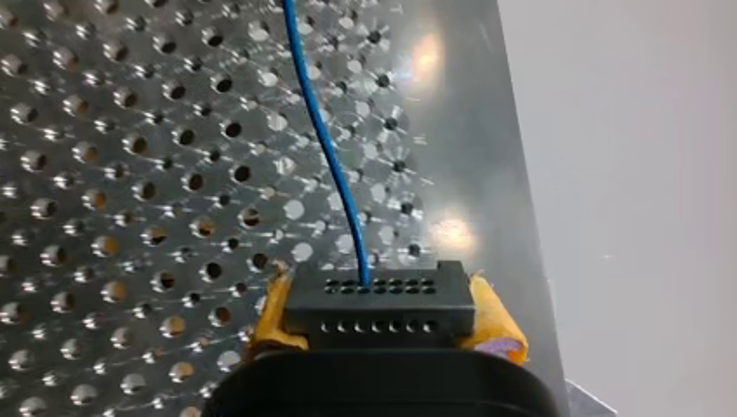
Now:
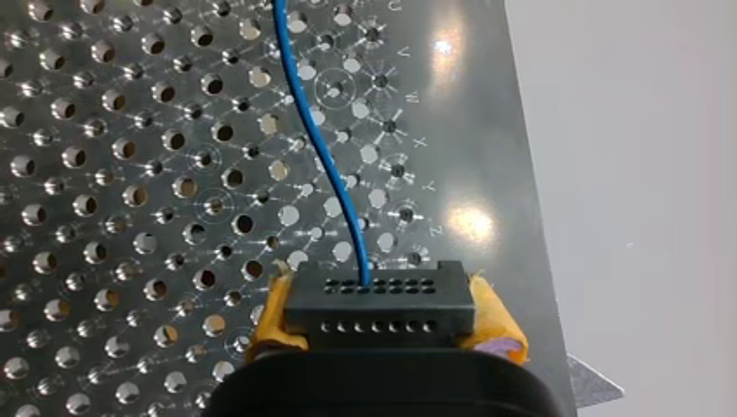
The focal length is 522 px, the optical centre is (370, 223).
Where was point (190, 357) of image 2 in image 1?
[196, 347]
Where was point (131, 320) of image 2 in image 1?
[138, 312]
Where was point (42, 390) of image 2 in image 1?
[48, 381]
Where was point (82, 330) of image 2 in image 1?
[89, 322]
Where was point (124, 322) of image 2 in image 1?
[129, 314]
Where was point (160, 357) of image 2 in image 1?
[165, 348]
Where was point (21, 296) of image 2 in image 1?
[30, 288]
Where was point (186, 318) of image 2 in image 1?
[193, 310]
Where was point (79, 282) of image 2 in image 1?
[86, 274]
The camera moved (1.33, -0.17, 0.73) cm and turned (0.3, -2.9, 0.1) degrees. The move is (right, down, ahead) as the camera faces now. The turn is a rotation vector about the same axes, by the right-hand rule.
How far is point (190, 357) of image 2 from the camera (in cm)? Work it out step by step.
In image 1: (196, 347)
Lens distortion: small
With the camera's turn undone = (196, 347) rotated by (-0.3, 2.9, -0.1) degrees = (225, 348)
Parallax in x = 225 - 190 = 35 px
Pixels from centre = 225 - 370 = -145 px
Depth = (focal length · move right - pixels from centre · move ahead) / parallax = (522 · 1.33 - (-145) · 0.73) / 35 = (694.26 - (-105.85)) / 35 = 800.11 / 35 = 22.9 cm
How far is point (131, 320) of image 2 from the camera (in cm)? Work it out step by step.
In image 1: (138, 312)
Lens distortion: small
With the camera's turn undone = (138, 312) rotated by (-0.3, 2.9, -0.1) degrees = (169, 313)
Parallax in x = 169 - 131 = 38 px
Pixels from centre = 169 - 370 = -201 px
Depth = (focal length · move right - pixels from centre · move ahead) / parallax = (522 · 1.33 - (-201) · 0.73) / 38 = (694.26 - (-146.73)) / 38 = 840.99 / 38 = 22.1 cm
